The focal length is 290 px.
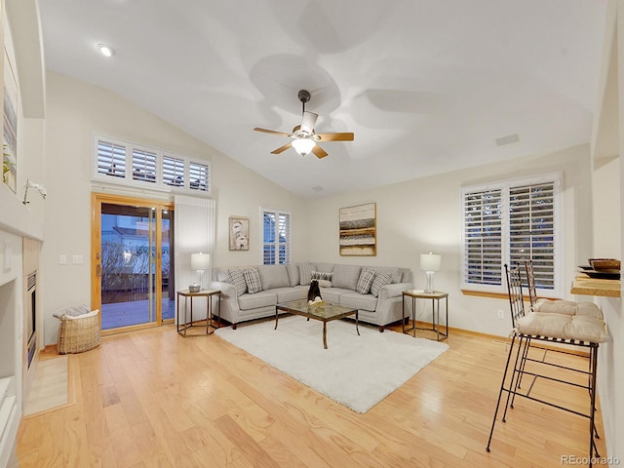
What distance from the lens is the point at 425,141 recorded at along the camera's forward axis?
3.94 metres

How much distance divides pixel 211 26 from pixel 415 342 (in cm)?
436

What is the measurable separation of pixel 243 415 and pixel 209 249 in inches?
134

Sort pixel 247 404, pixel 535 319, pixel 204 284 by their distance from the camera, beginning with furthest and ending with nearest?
pixel 204 284 > pixel 247 404 > pixel 535 319

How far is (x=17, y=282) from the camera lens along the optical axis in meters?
1.92

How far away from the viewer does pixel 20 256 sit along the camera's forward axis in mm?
2053

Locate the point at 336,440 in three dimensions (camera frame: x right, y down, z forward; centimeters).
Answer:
(17, 141, 196)

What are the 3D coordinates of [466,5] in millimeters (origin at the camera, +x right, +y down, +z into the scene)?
(1140, -1686, 2121)

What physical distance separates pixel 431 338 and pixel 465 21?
12.1 ft

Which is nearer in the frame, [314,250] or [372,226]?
[372,226]

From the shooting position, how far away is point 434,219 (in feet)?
15.4

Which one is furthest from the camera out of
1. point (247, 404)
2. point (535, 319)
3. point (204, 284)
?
point (204, 284)

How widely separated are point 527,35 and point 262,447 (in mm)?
3596

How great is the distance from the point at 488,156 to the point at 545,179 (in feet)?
2.38

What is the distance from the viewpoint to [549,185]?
3.59 metres

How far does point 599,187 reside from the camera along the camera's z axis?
104 inches

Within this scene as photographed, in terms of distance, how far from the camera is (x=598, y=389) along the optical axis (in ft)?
8.50

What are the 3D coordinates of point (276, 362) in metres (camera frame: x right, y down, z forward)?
(-0.40, 1.44, 3.22)

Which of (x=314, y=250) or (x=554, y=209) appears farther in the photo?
(x=314, y=250)

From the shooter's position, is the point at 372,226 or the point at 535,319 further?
the point at 372,226

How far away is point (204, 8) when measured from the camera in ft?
8.74

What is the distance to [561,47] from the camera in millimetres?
2279

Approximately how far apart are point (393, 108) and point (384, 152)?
103 centimetres
